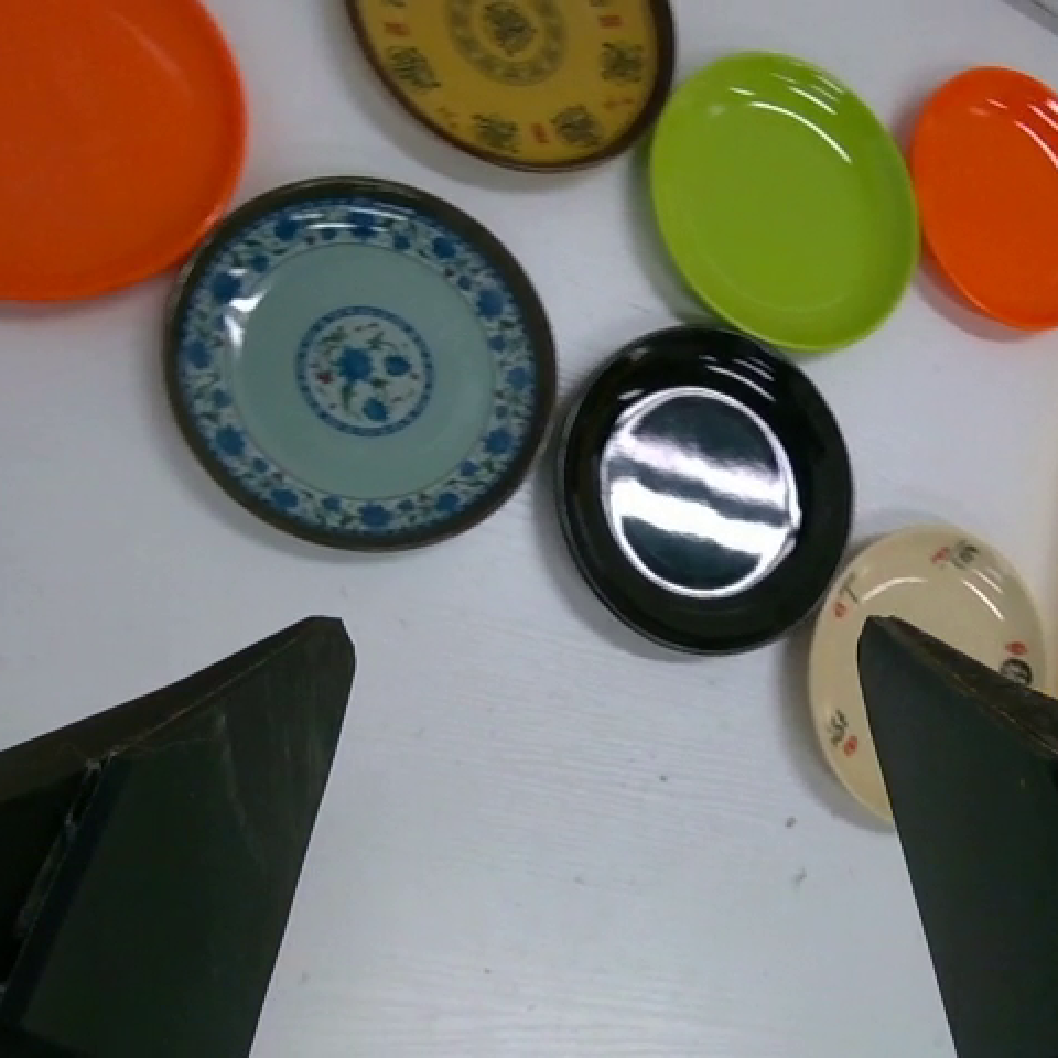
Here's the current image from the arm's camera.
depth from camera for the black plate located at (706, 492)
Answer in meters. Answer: 0.404 meters
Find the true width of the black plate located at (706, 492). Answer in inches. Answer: 5.7 inches
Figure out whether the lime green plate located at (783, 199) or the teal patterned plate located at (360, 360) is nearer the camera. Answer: The teal patterned plate
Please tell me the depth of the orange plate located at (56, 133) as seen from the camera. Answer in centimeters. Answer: 31.2 centimeters
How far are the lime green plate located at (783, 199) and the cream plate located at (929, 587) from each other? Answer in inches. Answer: 8.3 inches
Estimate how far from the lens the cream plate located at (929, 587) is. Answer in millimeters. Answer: 449 millimeters
